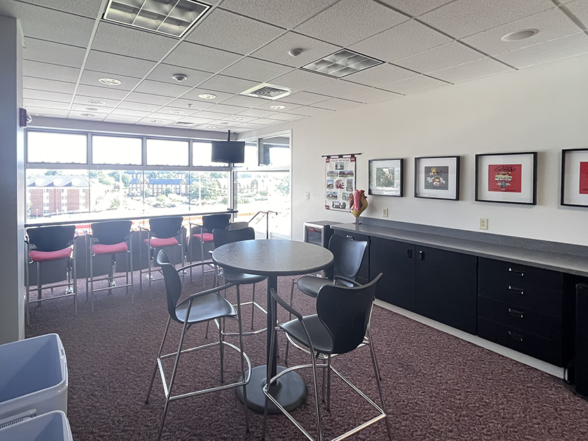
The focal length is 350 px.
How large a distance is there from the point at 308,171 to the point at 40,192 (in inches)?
185

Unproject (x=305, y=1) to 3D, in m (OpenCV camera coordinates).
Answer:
(0.06, -1.32, 2.12)

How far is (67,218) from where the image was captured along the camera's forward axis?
4.42 m

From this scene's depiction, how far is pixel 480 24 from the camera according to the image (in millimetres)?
2514

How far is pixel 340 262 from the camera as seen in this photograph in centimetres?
326

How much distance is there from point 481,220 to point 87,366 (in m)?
4.01

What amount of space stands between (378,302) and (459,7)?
10.5 feet

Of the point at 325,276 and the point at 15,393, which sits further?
the point at 325,276

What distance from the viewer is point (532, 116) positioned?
3480 mm

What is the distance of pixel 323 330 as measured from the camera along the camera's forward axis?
2.18 m

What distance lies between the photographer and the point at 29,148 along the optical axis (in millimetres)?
5490

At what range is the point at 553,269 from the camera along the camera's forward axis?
2889 mm

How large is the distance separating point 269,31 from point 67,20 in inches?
54.2

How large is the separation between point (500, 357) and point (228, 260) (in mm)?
2581

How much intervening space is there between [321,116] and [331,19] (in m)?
3.32

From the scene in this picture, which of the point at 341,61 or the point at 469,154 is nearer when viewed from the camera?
the point at 341,61

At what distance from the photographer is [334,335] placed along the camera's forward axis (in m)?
1.86

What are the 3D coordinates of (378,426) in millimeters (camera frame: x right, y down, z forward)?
(505, 1270, 2207)

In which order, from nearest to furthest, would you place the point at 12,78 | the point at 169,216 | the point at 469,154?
the point at 12,78
the point at 469,154
the point at 169,216

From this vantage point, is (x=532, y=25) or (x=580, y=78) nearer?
(x=532, y=25)

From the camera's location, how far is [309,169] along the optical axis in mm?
5954

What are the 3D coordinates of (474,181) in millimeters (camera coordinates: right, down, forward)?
(1876, -410, 3894)

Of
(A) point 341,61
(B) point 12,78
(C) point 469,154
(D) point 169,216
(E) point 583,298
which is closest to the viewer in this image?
(B) point 12,78
